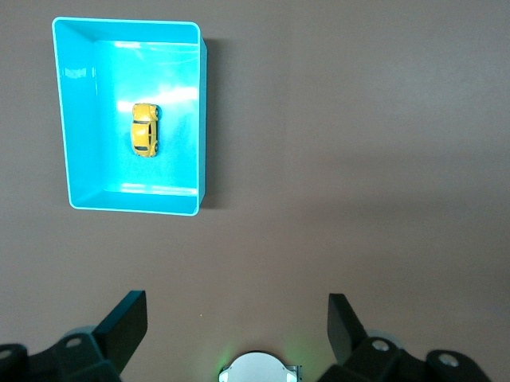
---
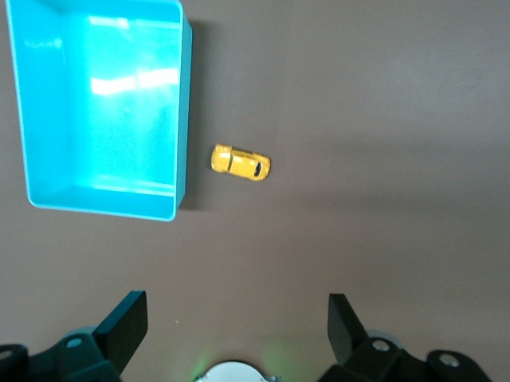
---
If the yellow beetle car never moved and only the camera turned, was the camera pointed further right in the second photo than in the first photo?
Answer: no
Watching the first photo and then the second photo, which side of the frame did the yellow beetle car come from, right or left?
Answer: left
